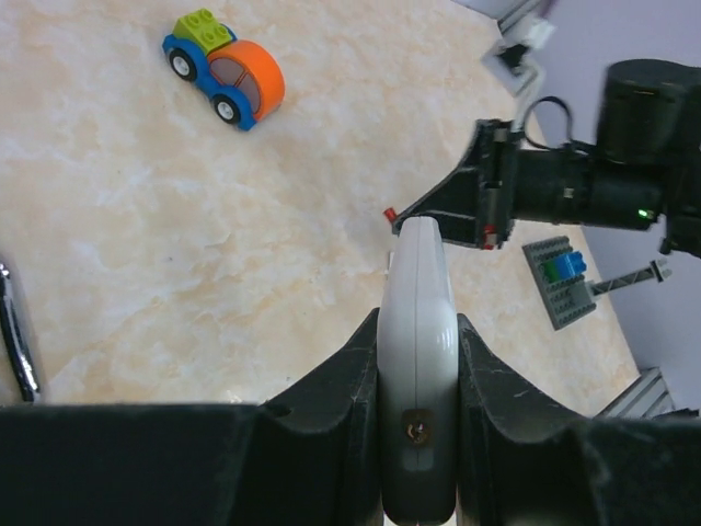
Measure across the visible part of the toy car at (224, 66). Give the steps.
Real size ≈ 5.8 cm
Edge pixels: (201, 90), (249, 42)
Size in pixels = √((249 - 201)² + (90 - 42)²) = 68 px
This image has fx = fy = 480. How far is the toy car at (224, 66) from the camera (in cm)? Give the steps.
Depth = focal length × real size / size in pixels = 480 × 5.8 / 68 = 40.9 cm
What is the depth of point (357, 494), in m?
0.07
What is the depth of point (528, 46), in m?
0.34
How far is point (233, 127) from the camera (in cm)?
42.3
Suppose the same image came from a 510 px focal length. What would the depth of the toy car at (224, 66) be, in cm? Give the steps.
Depth = focal length × real size / size in pixels = 510 × 5.8 / 68 = 43.5 cm
